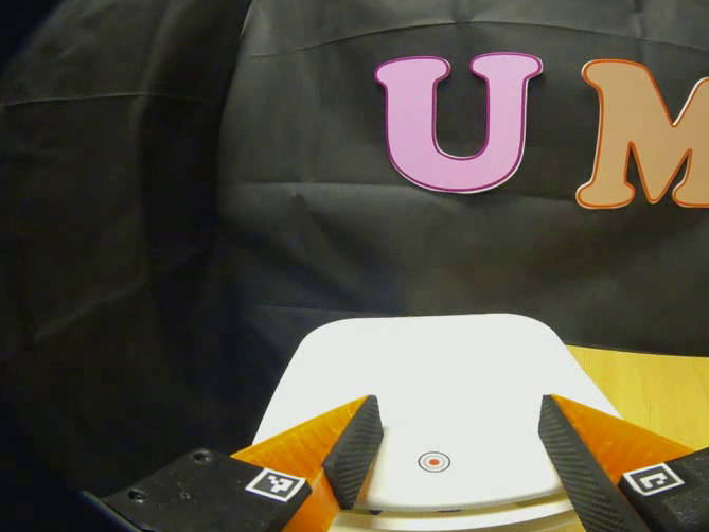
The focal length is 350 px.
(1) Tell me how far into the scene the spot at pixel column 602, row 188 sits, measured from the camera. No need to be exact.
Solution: I'd say 34 centimeters.
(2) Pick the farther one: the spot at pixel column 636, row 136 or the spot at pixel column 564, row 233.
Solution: the spot at pixel column 564, row 233
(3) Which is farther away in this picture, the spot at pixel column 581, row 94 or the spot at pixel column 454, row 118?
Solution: Farther: the spot at pixel column 454, row 118
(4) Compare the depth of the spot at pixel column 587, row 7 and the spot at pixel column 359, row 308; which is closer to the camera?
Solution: Pretty sure it's the spot at pixel column 587, row 7.
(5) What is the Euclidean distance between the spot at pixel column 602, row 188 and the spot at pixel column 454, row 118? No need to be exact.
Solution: About 24 centimeters, straight-line.
